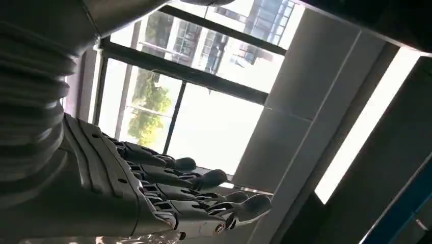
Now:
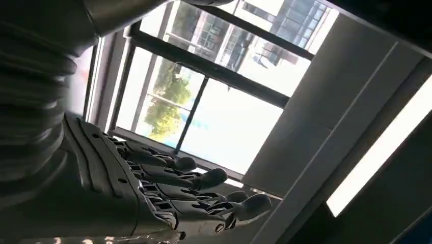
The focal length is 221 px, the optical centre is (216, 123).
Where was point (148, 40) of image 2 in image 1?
[121, 51]
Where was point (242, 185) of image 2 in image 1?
[232, 185]
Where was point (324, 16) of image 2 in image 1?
[293, 12]
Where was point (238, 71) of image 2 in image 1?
[217, 74]
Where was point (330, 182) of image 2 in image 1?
[317, 172]
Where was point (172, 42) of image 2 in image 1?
[146, 51]
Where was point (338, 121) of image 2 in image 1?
[317, 112]
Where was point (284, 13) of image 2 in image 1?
[255, 13]
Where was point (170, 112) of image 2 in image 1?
[153, 122]
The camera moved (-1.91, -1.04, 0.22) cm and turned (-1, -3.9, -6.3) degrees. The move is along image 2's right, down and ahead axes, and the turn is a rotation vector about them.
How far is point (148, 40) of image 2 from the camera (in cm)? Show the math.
Match in image 1: (121, 51)
Lens distortion: small
Without the rotation = (121, 51) rotated by (1, 3.9, 6.3) degrees = (146, 40)
Disparity in x = 146 - 148 = -2 px, too small to triangulate
Depth by eye ≈ 248.7 cm
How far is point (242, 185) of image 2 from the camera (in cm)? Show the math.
Match in image 1: (232, 185)
Lens distortion: small
Without the rotation = (232, 185) rotated by (1, 3.9, 6.3) degrees = (240, 183)
Disparity in x = 240 - 242 = -2 px, too small to triangulate
Depth by eye ≈ 285.2 cm
